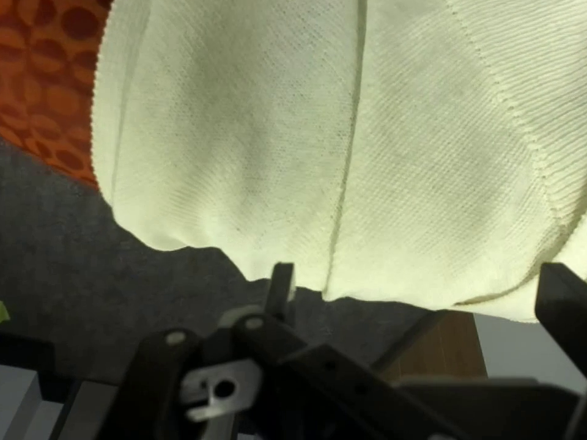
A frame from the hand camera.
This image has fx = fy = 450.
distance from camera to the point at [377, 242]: 8 inches
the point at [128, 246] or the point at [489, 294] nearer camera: the point at [489, 294]
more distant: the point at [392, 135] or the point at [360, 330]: the point at [360, 330]
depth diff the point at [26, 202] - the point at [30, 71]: 59 inches
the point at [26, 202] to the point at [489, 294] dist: 71 inches
